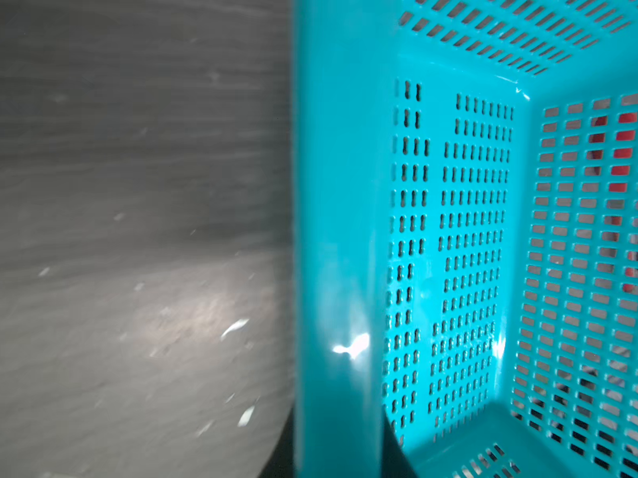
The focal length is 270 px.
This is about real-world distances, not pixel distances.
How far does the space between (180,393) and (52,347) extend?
0.209ft

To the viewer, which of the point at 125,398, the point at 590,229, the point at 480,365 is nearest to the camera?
the point at 125,398

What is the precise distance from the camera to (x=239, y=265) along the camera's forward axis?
157 millimetres

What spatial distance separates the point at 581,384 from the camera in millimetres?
186

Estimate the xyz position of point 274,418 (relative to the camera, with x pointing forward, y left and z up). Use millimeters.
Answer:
(190, 29, -115)

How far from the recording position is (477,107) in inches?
6.98

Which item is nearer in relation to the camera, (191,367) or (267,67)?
(267,67)

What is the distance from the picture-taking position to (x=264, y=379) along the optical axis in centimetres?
18.1

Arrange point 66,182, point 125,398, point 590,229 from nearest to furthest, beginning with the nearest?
1. point 66,182
2. point 125,398
3. point 590,229

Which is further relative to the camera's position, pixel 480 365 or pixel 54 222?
pixel 480 365

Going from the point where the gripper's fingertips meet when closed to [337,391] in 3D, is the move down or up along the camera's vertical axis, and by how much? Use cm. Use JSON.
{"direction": "up", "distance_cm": 2.0}

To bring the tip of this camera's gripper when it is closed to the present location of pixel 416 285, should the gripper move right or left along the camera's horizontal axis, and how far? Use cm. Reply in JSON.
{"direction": "right", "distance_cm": 6.1}

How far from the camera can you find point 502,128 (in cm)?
19.0

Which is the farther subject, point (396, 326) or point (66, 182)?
point (396, 326)

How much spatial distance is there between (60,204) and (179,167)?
4.9 cm

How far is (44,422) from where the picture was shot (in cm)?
14.2

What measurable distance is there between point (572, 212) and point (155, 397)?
0.967 ft

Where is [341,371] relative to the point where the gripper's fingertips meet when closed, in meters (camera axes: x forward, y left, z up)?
(-0.044, 0.000, 0.024)

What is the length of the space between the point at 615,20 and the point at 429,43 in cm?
9.5

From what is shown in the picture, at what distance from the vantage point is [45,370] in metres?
0.14

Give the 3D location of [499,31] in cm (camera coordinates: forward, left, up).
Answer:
(13.3, -9.6, 10.4)

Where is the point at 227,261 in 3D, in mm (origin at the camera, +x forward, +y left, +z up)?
(155, 51, -11)

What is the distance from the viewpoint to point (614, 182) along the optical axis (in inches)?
6.34

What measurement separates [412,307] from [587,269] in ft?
0.42

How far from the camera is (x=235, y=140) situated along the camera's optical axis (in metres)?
0.14

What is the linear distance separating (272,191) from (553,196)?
210 millimetres

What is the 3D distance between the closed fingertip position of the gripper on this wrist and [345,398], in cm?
4.7
